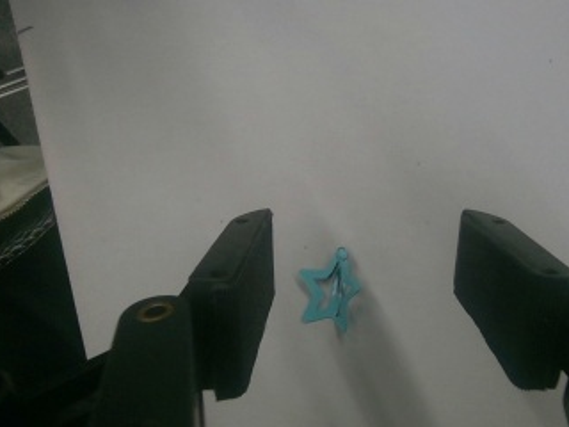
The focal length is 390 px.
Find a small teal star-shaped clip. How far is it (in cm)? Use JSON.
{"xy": [331, 298], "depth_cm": 14.7}
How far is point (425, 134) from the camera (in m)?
0.173
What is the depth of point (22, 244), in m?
0.195
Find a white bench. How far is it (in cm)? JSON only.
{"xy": [393, 107], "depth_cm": 17.8}
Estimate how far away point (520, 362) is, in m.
0.072
